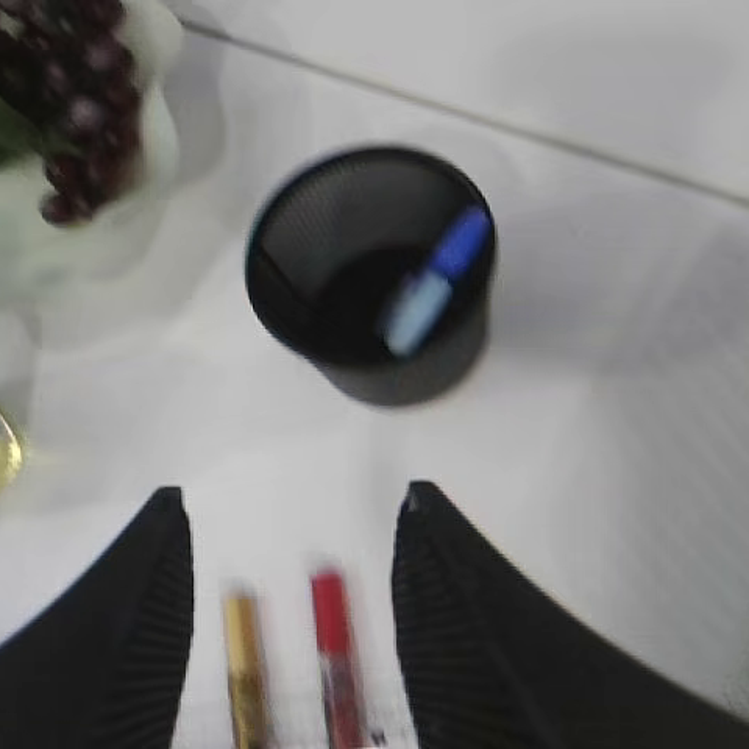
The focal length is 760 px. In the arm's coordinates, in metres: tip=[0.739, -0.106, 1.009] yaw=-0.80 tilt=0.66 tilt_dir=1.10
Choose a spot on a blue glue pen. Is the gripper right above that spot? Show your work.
Blue glue pen: pixel (433, 281)
Going straight down, the gripper lands at: (400, 497)
Error right in the picture ≈ 0.020 m
Error up in the picture ≈ 0.070 m
Picture right, in the arm's axes = (cos(yaw), sin(yaw)) = (cos(-0.80), sin(-0.80)) = (0.697, -0.717)
Picture up, in the arm's axes = (-sin(yaw), cos(yaw)) = (0.717, 0.697)
Move = error right × picture right + error up × picture up = 0.020 × (0.697, -0.717) + 0.070 × (0.717, 0.697) = (0.064, 0.034) m
Goal = tip + move = (0.739, -0.106) + (0.064, 0.034) = (0.803, -0.072) m
Length of the move = √(0.064² + 0.034²) = 0.072 m
Lined up (within 0.02 m)? 0.072 ≥ 0.02, so no
